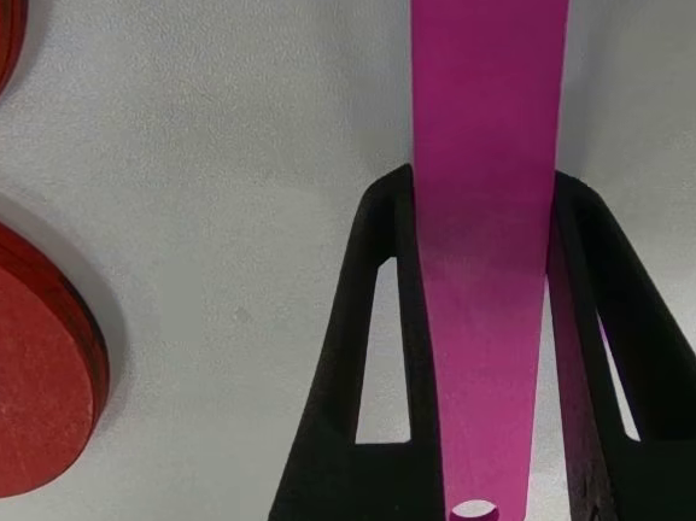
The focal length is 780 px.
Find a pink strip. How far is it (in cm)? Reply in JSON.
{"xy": [490, 163], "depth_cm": 10.3}
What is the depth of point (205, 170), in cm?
12.6
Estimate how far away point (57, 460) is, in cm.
15.1
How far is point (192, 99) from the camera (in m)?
0.119
